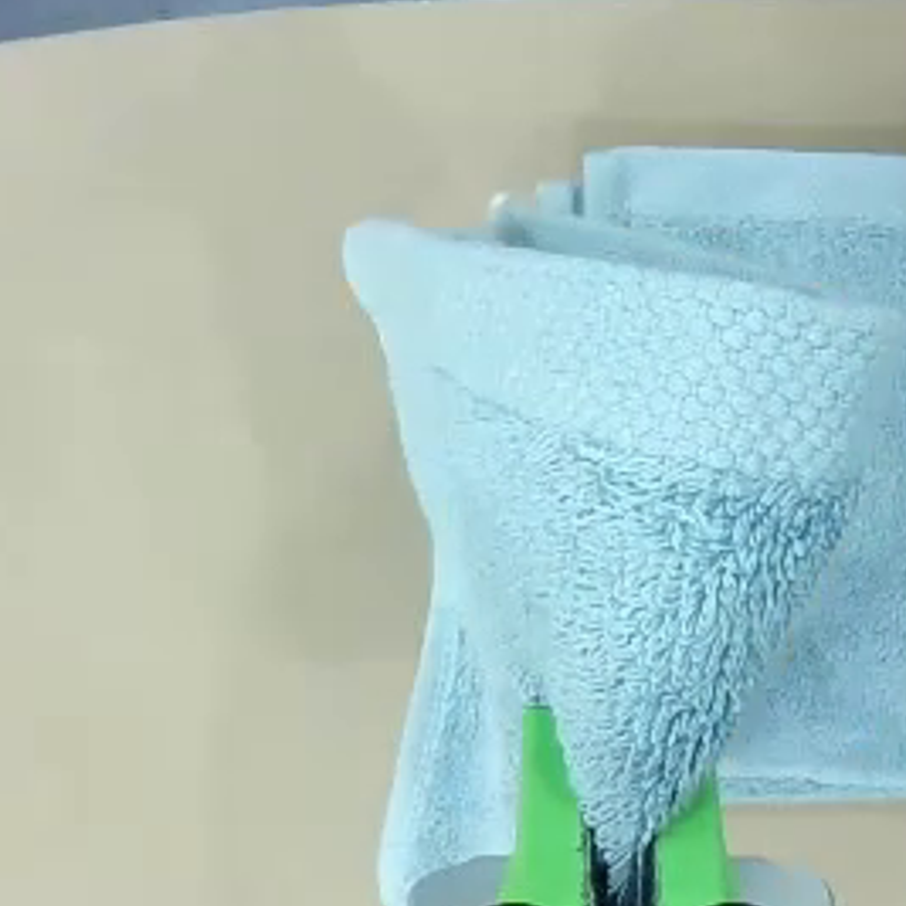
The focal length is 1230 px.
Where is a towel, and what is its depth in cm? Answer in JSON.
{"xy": [775, 436], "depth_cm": 12.5}
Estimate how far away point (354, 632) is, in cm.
37.6
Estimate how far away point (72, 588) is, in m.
0.388
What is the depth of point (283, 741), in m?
0.383
